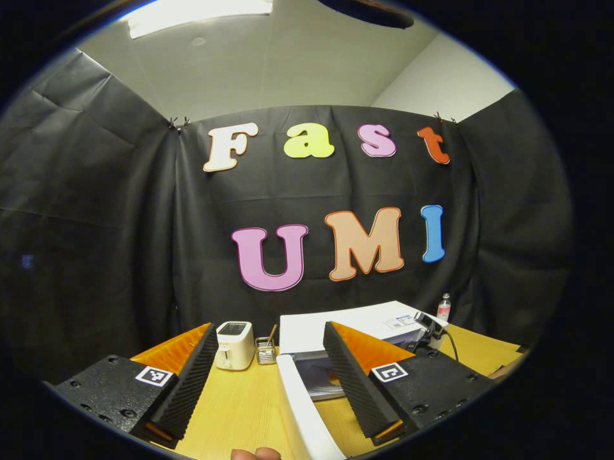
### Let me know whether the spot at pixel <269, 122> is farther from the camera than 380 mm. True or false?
true

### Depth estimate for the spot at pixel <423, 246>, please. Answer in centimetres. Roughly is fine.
84

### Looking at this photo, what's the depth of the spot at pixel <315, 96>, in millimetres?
1998

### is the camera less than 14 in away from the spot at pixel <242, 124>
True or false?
false

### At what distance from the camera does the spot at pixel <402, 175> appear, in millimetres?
876

